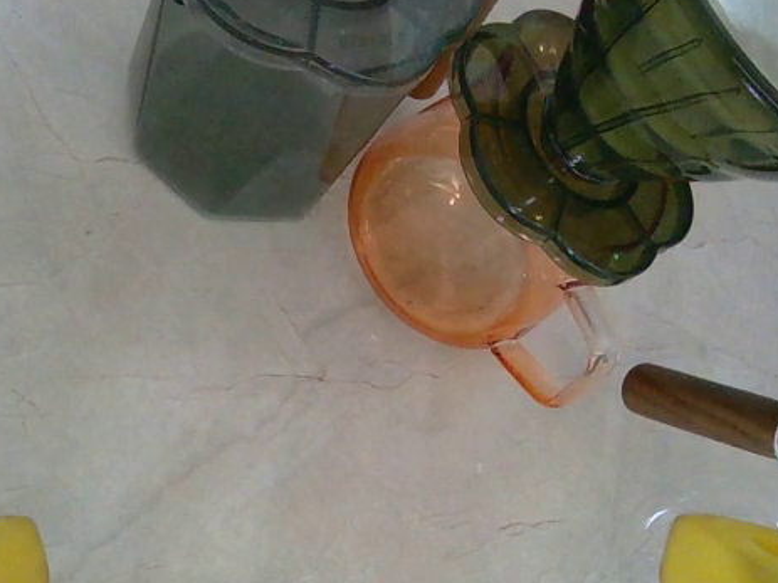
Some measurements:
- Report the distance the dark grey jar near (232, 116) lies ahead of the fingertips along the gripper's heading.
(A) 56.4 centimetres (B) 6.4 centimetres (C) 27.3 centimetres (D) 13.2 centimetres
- (D) 13.2 centimetres
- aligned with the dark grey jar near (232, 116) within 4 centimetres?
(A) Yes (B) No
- (B) No
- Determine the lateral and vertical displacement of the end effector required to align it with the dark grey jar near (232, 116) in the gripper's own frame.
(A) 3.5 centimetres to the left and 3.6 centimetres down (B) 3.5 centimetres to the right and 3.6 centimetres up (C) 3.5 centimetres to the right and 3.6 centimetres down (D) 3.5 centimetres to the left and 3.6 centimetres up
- (D) 3.5 centimetres to the left and 3.6 centimetres up
